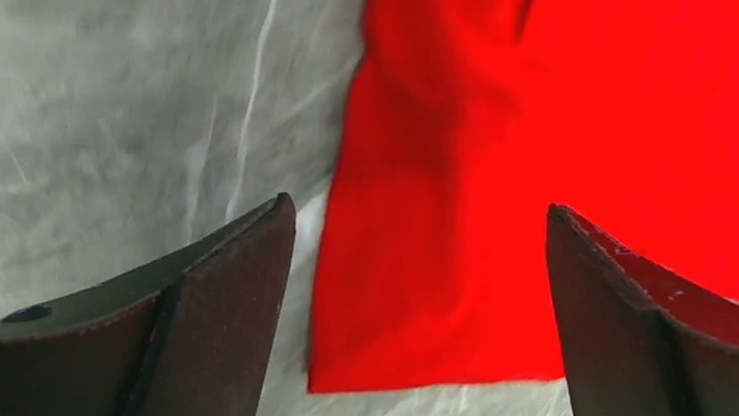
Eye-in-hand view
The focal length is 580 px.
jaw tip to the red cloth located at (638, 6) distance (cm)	16
